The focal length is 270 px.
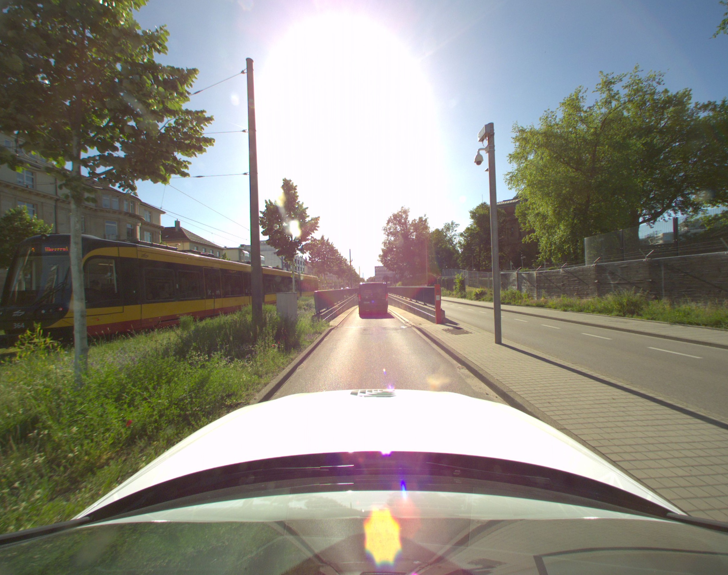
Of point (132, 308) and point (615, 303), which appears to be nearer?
point (132, 308)

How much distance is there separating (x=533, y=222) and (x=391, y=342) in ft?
107

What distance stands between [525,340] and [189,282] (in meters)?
13.3

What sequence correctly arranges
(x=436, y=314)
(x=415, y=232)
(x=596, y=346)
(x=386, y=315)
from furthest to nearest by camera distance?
(x=415, y=232)
(x=386, y=315)
(x=436, y=314)
(x=596, y=346)

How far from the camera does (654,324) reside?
905 centimetres

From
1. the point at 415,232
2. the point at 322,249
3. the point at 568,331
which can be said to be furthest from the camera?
the point at 415,232

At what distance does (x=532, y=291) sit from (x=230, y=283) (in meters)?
20.1

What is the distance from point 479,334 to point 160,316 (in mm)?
11447

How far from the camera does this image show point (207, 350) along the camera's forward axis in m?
5.50

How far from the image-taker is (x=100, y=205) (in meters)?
3.66

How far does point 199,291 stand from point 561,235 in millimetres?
36584

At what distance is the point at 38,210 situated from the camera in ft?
101

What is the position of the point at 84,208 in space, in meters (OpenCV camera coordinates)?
(-3.73, -1.00, 3.57)

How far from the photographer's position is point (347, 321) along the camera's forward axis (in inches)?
568

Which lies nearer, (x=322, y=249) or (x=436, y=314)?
(x=436, y=314)

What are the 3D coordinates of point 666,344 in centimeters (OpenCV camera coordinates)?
(744, 144, 680)

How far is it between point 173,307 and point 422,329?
998cm

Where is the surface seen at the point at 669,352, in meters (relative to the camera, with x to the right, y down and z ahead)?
(6.56, 1.43, 5.95)

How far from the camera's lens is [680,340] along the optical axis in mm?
7230

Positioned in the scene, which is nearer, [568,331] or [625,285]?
[568,331]

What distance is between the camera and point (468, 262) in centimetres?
5249

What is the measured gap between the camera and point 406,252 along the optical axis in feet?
216

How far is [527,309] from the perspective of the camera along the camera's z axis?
15.5 m
